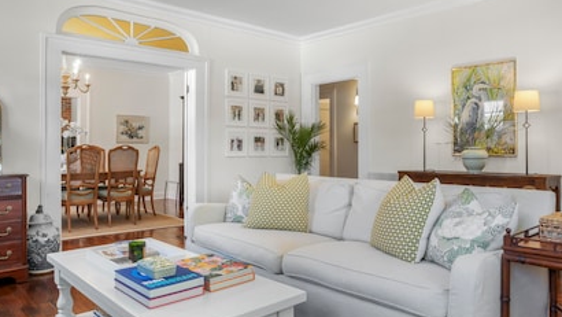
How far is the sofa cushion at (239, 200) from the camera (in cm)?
341.6
